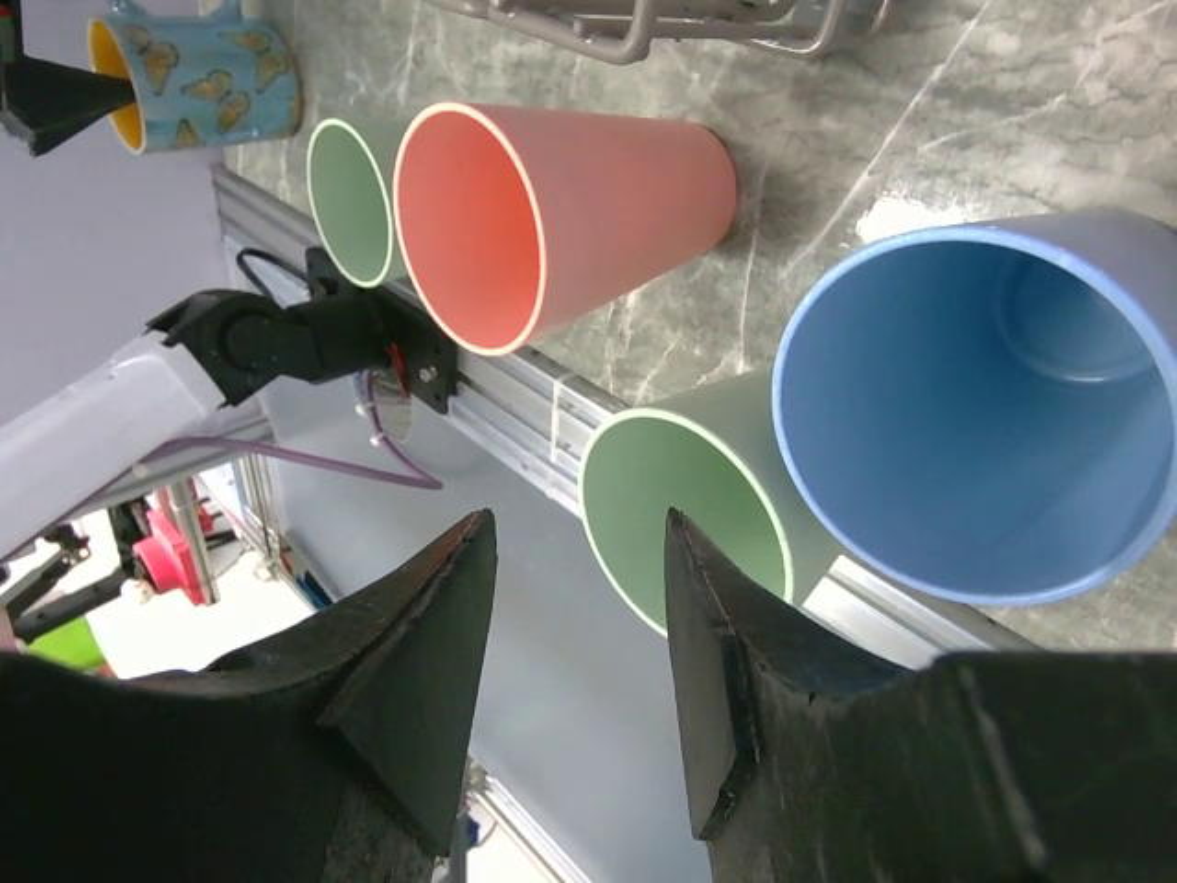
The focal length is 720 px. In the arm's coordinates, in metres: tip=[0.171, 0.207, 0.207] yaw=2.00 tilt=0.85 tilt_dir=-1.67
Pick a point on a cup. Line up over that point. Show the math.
Cup: pixel (975, 378)
Spot straight below the gripper: (765, 421)
Offset right in the image ≈ 0.021 m
Offset up in the image ≈ -0.009 m (as if seen from straight overhead; perspective puts the point's pixel above the landing spot)
Image right, in the arm's axes = (cos(yaw), sin(yaw)) = (cos(2.00), sin(2.00)) = (-0.416, 0.909)
Image up, in the arm's axes = (-sin(yaw), cos(yaw)) = (-0.909, -0.416)
Move = offset right * image right + offset up * image up = 0.021 * (-0.416, 0.909) + (-0.009) * (-0.909, -0.416) = (-0.001, 0.023) m
Target = tip + move = (0.171, 0.207) + (-0.001, 0.023) = (0.170, 0.230) m
Length of the move = sqrt((-0.001)^2 + 0.023^2) = 0.023 m
Lined up before the move (within 0.02 m)? 0.023 >= 0.02, so no
